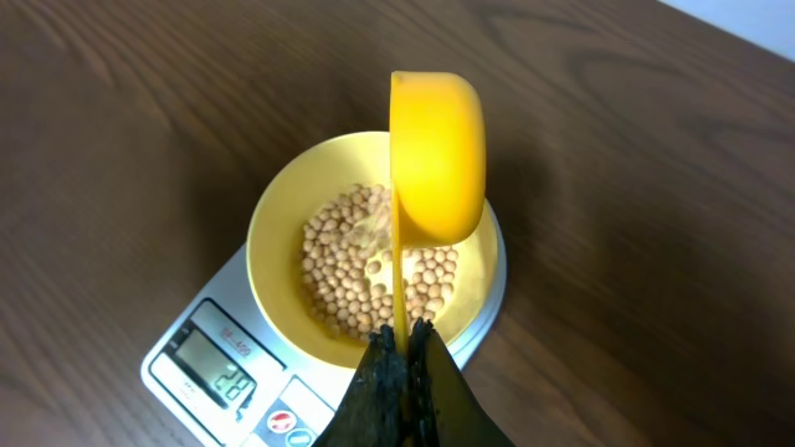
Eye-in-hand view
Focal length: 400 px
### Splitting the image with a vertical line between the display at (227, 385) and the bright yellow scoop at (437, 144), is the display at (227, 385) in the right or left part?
Left

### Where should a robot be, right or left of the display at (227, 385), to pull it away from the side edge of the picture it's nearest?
Right

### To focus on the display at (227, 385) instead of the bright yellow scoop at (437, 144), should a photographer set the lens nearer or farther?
Farther

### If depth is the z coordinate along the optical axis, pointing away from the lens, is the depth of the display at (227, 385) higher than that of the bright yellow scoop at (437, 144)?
Yes

